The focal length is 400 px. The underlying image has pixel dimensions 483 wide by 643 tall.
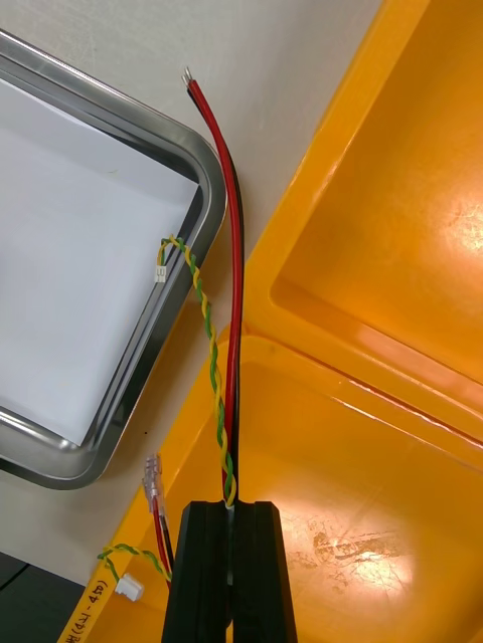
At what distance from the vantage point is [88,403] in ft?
0.953

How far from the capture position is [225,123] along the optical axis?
0.774 ft

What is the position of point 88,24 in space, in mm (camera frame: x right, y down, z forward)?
(-83, -170, 224)

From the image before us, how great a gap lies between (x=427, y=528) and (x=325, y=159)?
293 mm

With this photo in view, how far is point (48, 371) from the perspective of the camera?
0.285 m

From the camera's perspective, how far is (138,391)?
0.260m

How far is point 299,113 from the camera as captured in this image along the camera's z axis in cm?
23.2

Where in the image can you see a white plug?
[129,588]

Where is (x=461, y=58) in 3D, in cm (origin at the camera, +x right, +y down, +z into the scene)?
(12.9, -14.8, 22.1)

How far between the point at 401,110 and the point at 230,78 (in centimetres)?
10.1

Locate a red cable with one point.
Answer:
(236, 251)

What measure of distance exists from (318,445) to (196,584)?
227 mm

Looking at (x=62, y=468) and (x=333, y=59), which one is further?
(x=62, y=468)

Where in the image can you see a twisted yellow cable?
(207, 332)

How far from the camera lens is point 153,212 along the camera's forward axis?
24.9 cm

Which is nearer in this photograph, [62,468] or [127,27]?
[127,27]

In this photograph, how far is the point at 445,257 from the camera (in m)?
0.252

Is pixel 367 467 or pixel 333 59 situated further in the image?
pixel 367 467

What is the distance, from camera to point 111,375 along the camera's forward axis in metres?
0.283

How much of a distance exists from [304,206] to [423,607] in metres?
0.354
